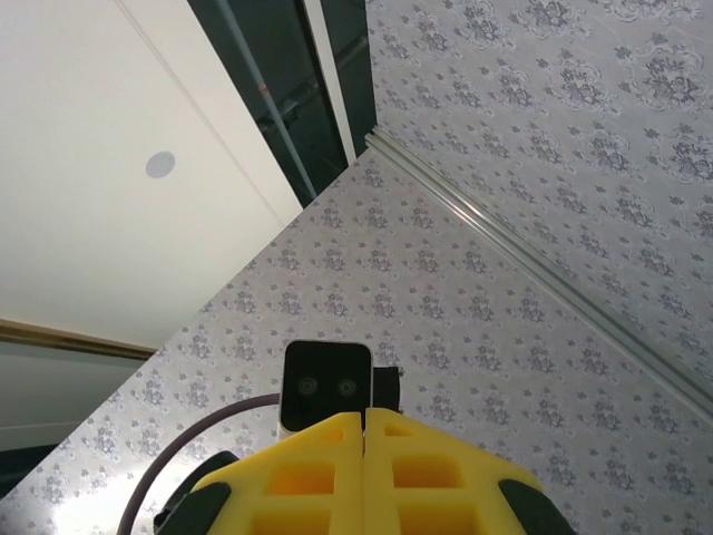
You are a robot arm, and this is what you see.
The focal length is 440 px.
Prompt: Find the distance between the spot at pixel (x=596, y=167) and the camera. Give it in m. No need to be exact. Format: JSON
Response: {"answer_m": 0.51}

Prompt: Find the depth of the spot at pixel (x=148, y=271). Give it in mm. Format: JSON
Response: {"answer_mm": 2350}

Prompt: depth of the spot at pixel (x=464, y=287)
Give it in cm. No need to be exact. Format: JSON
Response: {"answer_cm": 79}

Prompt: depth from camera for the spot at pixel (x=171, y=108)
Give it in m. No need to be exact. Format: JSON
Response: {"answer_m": 1.78}

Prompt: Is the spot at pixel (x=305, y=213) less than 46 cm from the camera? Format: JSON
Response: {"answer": false}

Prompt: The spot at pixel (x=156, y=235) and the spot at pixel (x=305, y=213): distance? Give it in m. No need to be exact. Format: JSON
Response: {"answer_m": 1.63}

